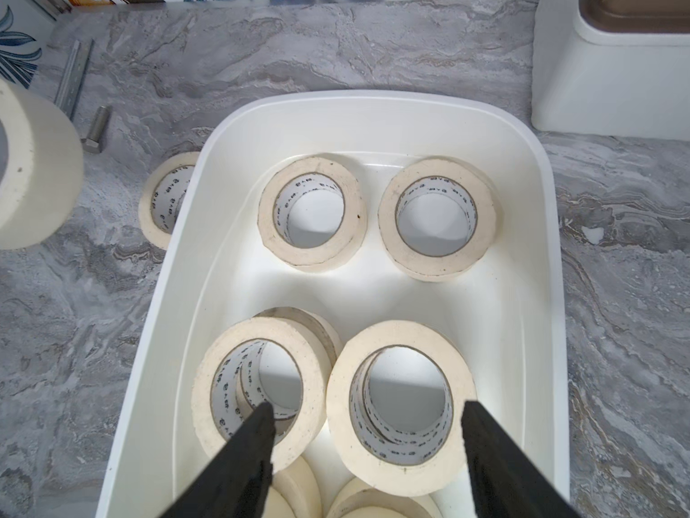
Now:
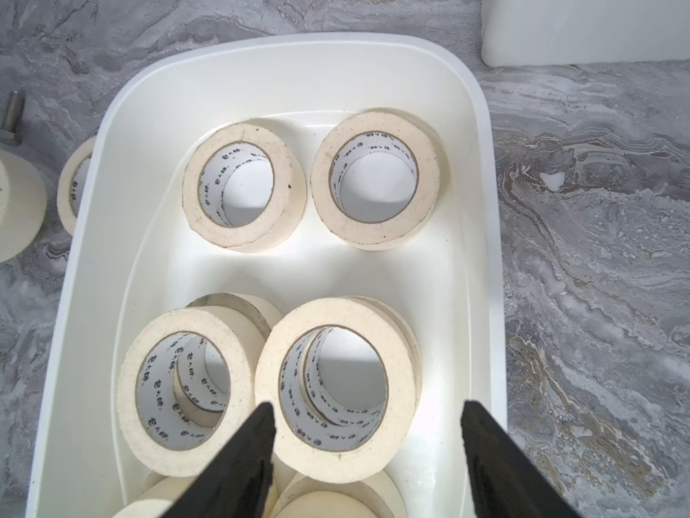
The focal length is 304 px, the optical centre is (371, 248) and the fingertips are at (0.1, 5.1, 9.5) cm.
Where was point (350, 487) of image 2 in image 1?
[406, 504]
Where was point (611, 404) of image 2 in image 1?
[649, 448]
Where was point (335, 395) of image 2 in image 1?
[382, 415]
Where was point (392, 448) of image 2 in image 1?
[455, 466]
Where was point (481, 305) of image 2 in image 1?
[542, 339]
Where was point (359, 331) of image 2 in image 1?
[427, 353]
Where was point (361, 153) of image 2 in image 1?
[419, 193]
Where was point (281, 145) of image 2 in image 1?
[353, 179]
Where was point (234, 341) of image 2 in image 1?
[309, 352]
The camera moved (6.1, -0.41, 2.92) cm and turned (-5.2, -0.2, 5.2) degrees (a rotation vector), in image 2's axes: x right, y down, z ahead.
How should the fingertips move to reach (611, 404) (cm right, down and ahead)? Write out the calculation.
In image 1: (649, 448)
Lens distortion: small
With the camera's turn undone = (649, 448) rotated by (5.2, 0.2, -5.2) degrees = (652, 387)
Parallax in x = 652 - 611 = 41 px
Pixels from centre = 652 - 371 = 281 px
Depth = (focal length * move right - pixels from centre * move ahead) / parallax = (304 * 6.1 - 281 * 2.92) / 41 = (1854.4 - 820.52) / 41 = 1033.88 / 41 = 25.2 cm
Right of the camera: about 20.1 cm
Down from the camera: about 12.1 cm
Offset = (right, down, depth) - fingertips = (20.1, 12.1, 25.2) - (0.1, 5.1, 9.5) = (20.0, 7.0, 15.7) cm
Between the fingers? no
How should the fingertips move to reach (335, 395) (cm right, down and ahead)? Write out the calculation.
In image 1: (382, 415)
Lens distortion: small
With the camera's turn undone = (382, 415) rotated by (5.2, 0.2, -5.2) degrees = (396, 379)
Parallax in x = 396 - 335 = 61 px
Pixels from centre = 396 - 371 = 25 px
Depth = (focal length * move right - pixels from centre * move ahead) / parallax = (304 * 6.1 - 25 * 2.92) / 61 = (1854.4 - 73) / 61 = 1781.4 / 61 = 29.2 cm
Right of the camera: about -3.4 cm
Down from the camera: about 13.2 cm
Offset = (right, down, depth) - fingertips = (-3.4, 13.2, 29.2) - (0.1, 5.1, 9.5) = (-3.5, 8.1, 19.7) cm
Between the fingers? no
